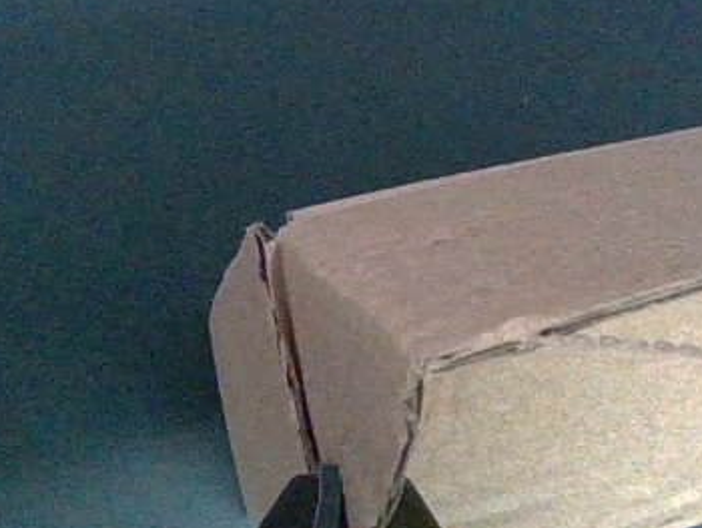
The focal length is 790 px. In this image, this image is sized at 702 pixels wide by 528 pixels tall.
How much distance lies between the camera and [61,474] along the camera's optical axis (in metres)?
0.177

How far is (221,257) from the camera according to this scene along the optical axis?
192 millimetres

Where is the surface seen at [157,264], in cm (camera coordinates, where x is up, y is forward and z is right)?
(0.0, 18.8, -4.6)

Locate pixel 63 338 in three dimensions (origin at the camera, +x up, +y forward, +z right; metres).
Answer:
(-0.017, 0.180, -0.066)

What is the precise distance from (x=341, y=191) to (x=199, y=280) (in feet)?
0.139

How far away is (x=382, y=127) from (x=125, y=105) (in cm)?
6.5

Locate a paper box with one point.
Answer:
(644,298)

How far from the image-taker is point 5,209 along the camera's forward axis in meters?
0.181

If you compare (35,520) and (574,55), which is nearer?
(35,520)

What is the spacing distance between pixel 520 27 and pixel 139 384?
141 millimetres

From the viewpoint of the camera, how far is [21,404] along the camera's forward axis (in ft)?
0.580

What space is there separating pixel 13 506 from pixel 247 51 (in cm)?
12.1

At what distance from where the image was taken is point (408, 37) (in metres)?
0.211

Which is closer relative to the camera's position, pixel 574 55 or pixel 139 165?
pixel 139 165

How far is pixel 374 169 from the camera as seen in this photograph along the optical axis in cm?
20.4

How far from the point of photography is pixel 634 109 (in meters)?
0.226

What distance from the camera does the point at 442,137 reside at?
0.690ft

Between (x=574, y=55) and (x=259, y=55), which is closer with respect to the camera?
(x=259, y=55)
